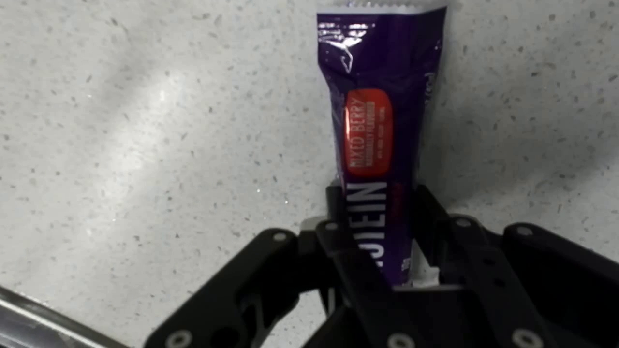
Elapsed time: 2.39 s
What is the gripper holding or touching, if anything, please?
It appears to be gripping a purple packaged protein bar.
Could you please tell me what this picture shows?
A black robotic gripper is around a purple wrapped bar with a red label on a pale speckled surface.
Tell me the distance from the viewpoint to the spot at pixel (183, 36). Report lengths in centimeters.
14.8 cm.
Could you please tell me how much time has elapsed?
2.39 s
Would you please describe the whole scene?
A light, speckled surface fills most of the view, with a shiny patch of reflected light on the left. A purple wrapper with a red mixed berry label lies between the black fingers of a gripper that reaches in from the bottom. A metallic edge is visible in the lower left corner.
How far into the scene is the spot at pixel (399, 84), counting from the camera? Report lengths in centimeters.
13.0 cm.
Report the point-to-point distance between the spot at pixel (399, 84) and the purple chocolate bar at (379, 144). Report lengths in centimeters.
2.4 cm.
